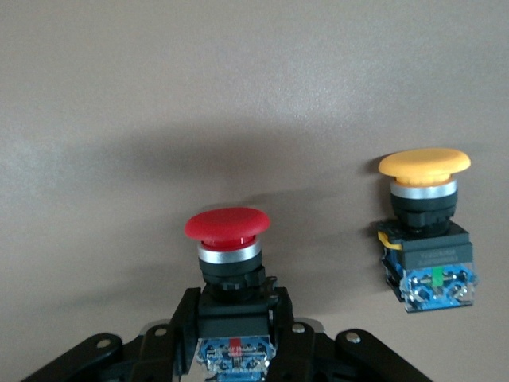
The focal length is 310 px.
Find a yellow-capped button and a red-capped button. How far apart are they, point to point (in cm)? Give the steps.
Yellow-capped button: at (421, 167), depth ≈ 13.7 cm
Red-capped button: at (223, 230), depth ≈ 13.5 cm
Difference across the image ≈ 9.2 cm
Depth difference = 13.7 − 13.5 = 0.2 cm
Straight-line distance = √(difference across the image² + depth difference²) = √(9.2² + 0.2²) = 9.2 cm
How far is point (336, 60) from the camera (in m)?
0.152
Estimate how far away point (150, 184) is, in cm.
17.0
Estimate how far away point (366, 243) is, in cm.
17.3
